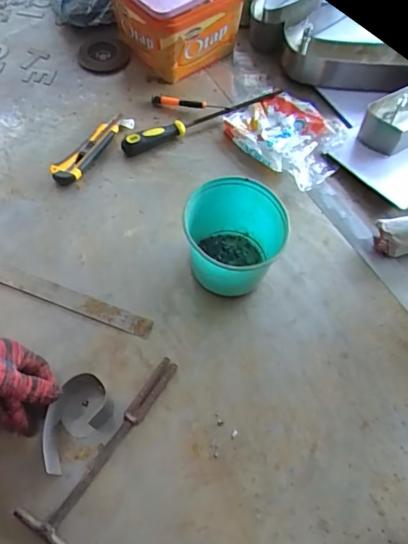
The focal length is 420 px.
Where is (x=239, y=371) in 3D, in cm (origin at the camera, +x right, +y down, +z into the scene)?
(4.4, 12.4, 52.5)

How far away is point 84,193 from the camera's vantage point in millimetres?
650

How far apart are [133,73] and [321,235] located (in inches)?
19.02

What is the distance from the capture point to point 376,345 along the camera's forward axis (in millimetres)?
552

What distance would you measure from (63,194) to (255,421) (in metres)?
0.432

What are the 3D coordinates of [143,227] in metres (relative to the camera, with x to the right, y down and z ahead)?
(-0.090, -0.066, 0.623)

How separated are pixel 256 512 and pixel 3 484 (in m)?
0.276

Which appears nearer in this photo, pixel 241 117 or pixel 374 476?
pixel 374 476

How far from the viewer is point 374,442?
1.608 feet

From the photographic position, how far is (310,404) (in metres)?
0.509

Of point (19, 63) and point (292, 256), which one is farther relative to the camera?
point (19, 63)

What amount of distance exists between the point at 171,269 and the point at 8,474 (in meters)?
0.310

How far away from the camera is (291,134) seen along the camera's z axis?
70.7cm

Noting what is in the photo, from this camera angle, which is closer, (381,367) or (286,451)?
(286,451)

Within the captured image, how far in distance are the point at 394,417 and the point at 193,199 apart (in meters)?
0.361

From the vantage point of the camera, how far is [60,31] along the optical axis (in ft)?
2.767

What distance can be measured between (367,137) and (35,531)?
28.32 inches

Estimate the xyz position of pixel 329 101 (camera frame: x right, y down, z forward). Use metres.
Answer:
(0.244, -0.331, 0.824)

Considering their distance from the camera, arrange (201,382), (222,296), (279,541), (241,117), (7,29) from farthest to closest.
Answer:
(7,29) > (241,117) > (222,296) > (201,382) > (279,541)

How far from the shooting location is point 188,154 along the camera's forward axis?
0.699m

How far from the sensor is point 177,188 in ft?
2.142

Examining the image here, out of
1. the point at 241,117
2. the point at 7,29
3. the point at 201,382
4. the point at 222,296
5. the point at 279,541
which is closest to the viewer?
the point at 279,541

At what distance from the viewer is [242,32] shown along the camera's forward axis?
33.76 inches
